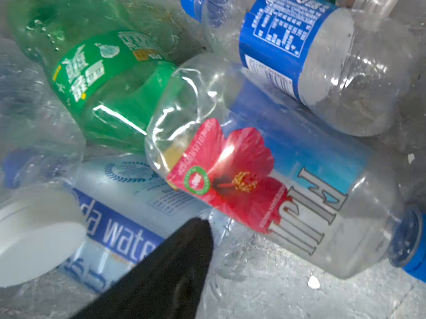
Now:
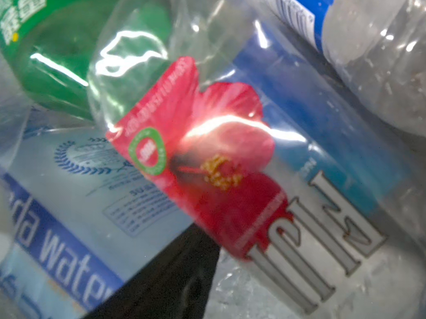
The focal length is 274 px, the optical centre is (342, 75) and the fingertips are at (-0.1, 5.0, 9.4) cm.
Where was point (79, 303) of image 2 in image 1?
[136, 263]
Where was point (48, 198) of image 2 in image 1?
[106, 199]
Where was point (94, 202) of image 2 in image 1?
[139, 198]
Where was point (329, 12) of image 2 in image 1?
[300, 76]
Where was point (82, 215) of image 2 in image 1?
[132, 207]
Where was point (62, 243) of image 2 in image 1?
[121, 226]
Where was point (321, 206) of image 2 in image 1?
[307, 188]
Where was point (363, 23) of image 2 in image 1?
[320, 79]
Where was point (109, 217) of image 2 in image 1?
[151, 206]
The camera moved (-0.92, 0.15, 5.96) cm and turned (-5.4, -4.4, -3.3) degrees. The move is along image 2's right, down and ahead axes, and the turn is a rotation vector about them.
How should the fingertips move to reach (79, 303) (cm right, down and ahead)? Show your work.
In image 1: (136, 263)
Lens distortion: small
With the camera's turn undone = (136, 263) rotated by (5.4, 4.4, 3.3) degrees = (168, 209)
Disparity in y = 209 − 303 = -94 px
Pixels from centre = 209 − 75 = 134 px
Depth = (focal length × move down − pixels from centre × move ahead) / disparity = (274 × 0.15 − 134 × 5.96) / (-94) = (41.1 − 798.64) / (-94) = -757.54 / (-94) = 8.1 cm
Right of the camera ≈ -7.7 cm
Down from the camera ≈ 6.3 cm
Offset = (right, down, depth) − fingertips = (-7.7, 6.3, 8.1) − (-0.1, 5.0, 9.4) = (-7.6, 1.3, -1.3) cm
Between the fingers? no
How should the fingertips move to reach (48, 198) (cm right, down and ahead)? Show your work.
In image 1: (106, 199)
Lens distortion: small
With the camera's turn undone = (106, 199) rotated by (5.4, 4.4, 3.3) degrees = (142, 151)
Disparity in x = 142 − 48 = 94 px
Pixels from centre = 142 − 342 = -200 px
Depth = (focal length × move right − pixels from centre × move ahead) / disparity = (274 × (-0.92) − (-200) × 5.96) / 94 = (-252.08 − (-1192)) / 94 = 939.92 / 94 = 10.0 cm
Right of the camera ≈ -10.7 cm
Down from the camera ≈ 4.2 cm
Offset = (right, down, depth) − fingertips = (-10.7, 4.2, 10.0) − (-0.1, 5.0, 9.4) = (-10.6, -0.8, 0.6) cm
Between the fingers? no
